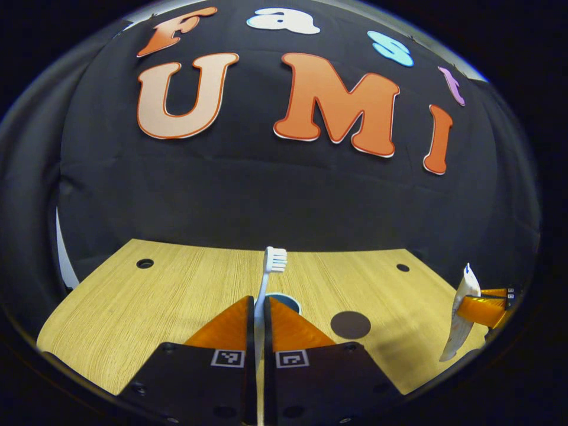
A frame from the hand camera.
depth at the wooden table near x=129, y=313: 25.2 centimetres.
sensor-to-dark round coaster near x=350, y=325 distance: 34.0 centimetres.
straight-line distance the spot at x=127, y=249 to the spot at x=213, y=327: 66.4 centimetres.
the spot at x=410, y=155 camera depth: 52.3 centimetres.
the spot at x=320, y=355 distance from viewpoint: 5.8 centimetres.
